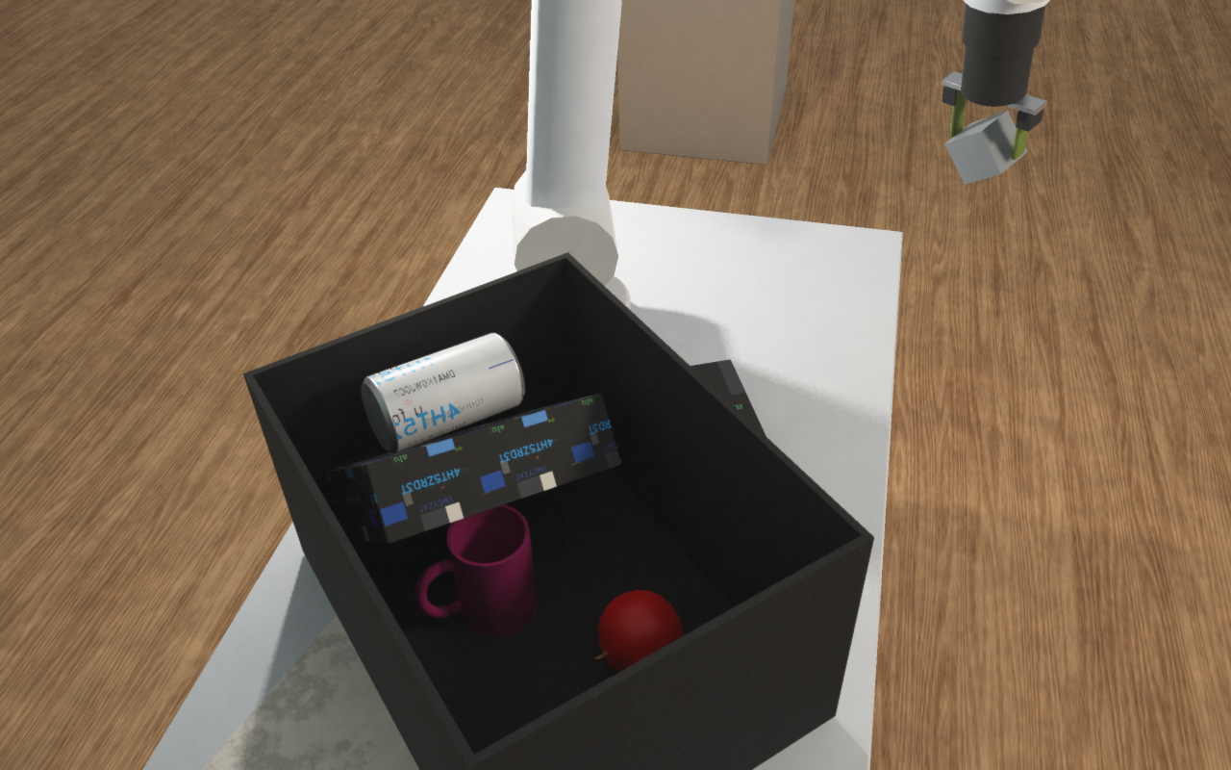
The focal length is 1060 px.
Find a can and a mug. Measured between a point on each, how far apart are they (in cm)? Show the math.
Can: at (442, 392), depth ≈ 85.2 cm
Mug: at (487, 586), depth ≈ 86.2 cm
Offset in the image plane ≈ 16.2 cm
Depth offset = 86.2 - 85.2 = 1.0 cm
Total distance = sqrt(offset in the image plane^2 + depth offset^2) = sqrt(16.2^2 + 1.0^2) = 16.2 cm
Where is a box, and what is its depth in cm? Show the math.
Pixel: (472, 471)
Opposite edges: (462, 431), (485, 510)
Size in the image = sqrt((485 - 462)^2 + (510 - 431)^2) = 82 px
Physical size ≈ 6.4 cm
Depth = focal length * physical size / size in the image = 1060 * 6.4 / 82 = 82.7 cm
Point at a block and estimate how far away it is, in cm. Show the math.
Pixel: (984, 147)
Opposite edges: (974, 123), (998, 174)
Size in the image = sqrt((998 - 974)^2 + (174 - 123)^2) = 56 px
Physical size ≈ 6.0 cm
Depth = focal length * physical size / size in the image = 1060 * 6.0 / 56 = 113.6 cm
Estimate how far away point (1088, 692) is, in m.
1.614
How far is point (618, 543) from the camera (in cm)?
98.4
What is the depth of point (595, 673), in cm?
88.0
